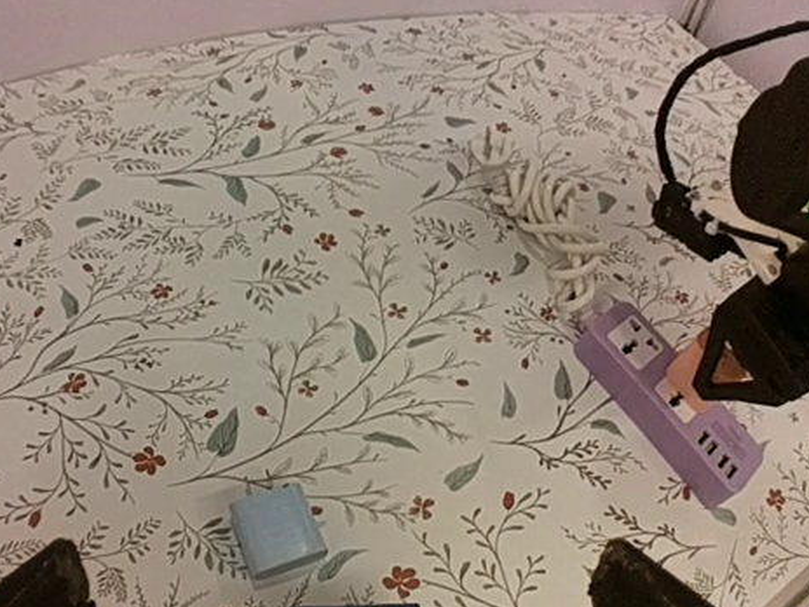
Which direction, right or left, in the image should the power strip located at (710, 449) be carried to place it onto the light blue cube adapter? Left.
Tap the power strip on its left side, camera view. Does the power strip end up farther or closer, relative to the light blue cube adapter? Farther.
